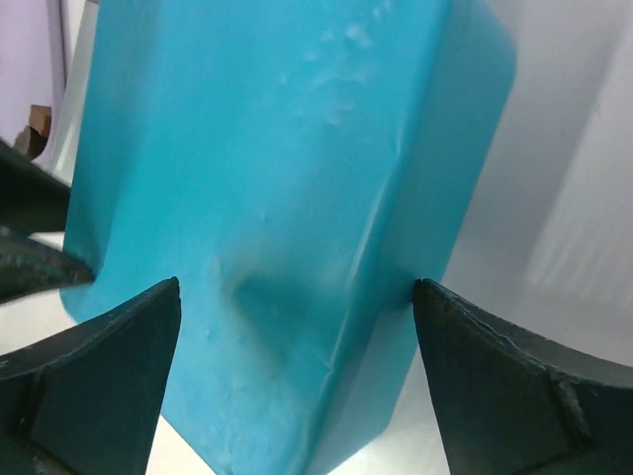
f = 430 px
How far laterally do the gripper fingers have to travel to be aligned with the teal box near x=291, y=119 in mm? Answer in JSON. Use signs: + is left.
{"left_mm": 1}
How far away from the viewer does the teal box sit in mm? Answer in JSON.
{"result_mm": 131}
